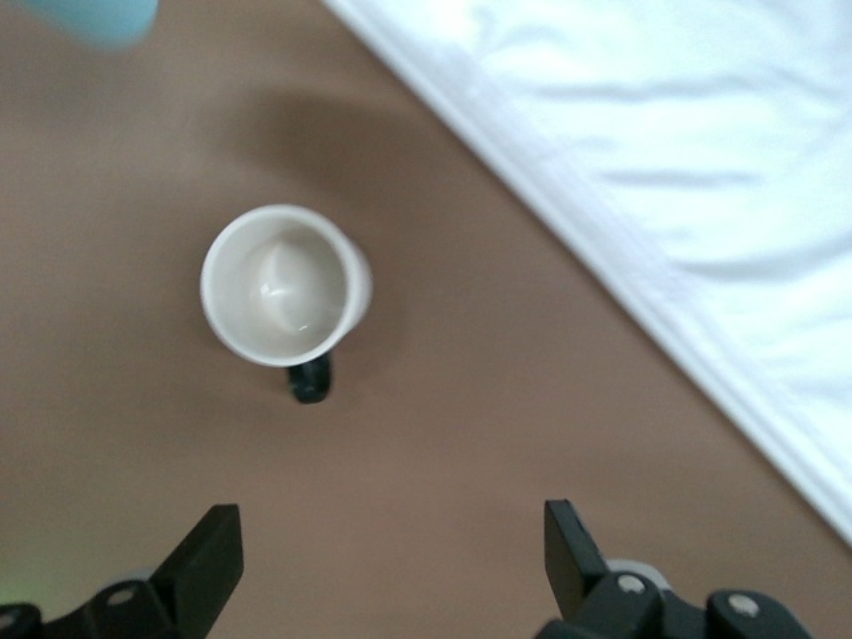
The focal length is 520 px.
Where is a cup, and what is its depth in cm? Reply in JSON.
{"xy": [285, 280], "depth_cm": 37.4}
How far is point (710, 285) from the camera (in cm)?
37.5
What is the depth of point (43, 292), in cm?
39.3
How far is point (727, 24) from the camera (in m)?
0.363
